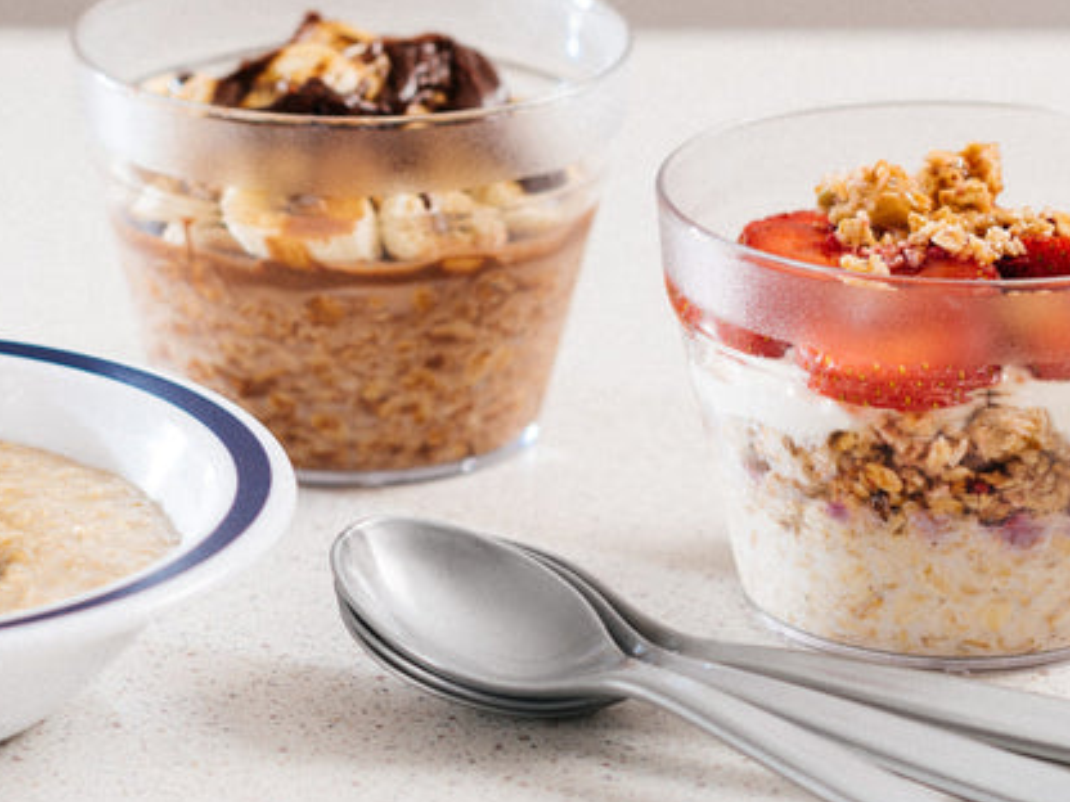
Please report the distance between the lens and the glass cup at (955, 386). Report lengths in cm. Roughly 59.3 cm.
I need to know which of the banana slice at (302, 227) and the metal spoon at (950, 772) is farther from the camera. The banana slice.
Does point (484, 638) lie beyond 100 cm of the camera? No.
In this image, is the sliced strawberry at (896, 381) over 37 cm away from the camera? Yes.
What depth does the camera see point (153, 116) at? Report lengths in cm. Roughly 68.4 cm.
